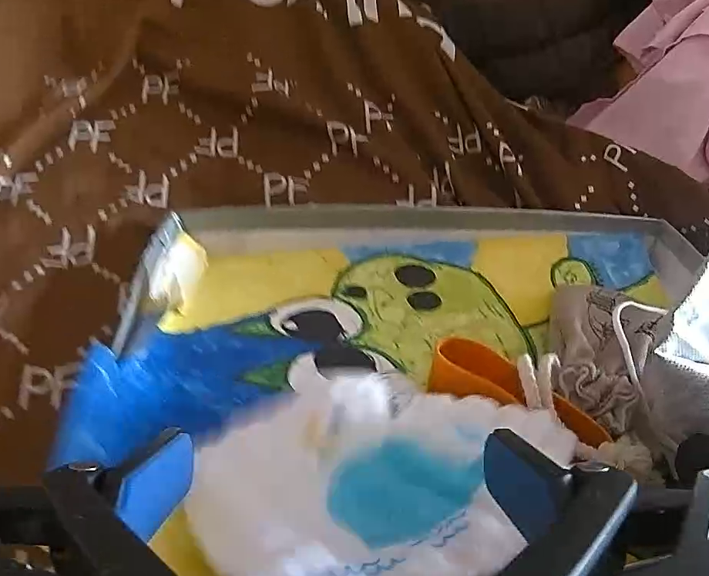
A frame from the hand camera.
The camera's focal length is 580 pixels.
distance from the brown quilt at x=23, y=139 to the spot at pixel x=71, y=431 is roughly 0.271 metres
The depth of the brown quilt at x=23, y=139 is 0.366 metres.
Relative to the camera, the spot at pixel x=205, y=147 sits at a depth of 0.425 metres.
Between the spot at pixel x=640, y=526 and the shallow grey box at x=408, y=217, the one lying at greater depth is the shallow grey box at x=408, y=217.
